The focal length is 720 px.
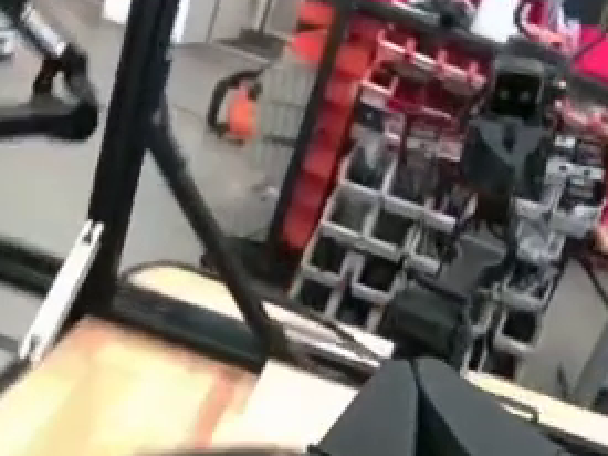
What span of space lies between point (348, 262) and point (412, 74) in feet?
2.100

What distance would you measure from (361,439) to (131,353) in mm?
704

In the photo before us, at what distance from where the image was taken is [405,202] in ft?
7.365

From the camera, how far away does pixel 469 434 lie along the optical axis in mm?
76

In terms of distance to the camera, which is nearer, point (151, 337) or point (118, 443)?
point (118, 443)

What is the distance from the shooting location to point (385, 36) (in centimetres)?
226.7

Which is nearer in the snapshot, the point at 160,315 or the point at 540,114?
the point at 540,114

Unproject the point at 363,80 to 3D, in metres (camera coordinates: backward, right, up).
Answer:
(-2.374, 0.200, 0.482)

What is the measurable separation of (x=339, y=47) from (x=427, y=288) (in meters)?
1.861

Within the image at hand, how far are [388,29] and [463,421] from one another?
2.295 metres

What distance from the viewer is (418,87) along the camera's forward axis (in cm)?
231.1

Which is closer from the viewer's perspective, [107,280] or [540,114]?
[540,114]

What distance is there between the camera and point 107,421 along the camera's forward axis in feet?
2.083

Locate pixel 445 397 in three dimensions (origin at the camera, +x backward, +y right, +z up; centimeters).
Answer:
(-8.7, 1.8, -2.1)

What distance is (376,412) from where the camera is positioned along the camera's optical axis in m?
0.082

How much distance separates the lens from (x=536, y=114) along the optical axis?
0.618 meters

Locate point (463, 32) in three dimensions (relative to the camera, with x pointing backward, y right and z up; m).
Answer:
(-2.123, 0.474, 0.578)

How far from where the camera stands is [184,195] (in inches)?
28.84

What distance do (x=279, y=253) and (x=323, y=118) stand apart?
534 mm

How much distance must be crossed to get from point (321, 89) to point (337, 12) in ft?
0.871

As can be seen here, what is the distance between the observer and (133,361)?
733 mm
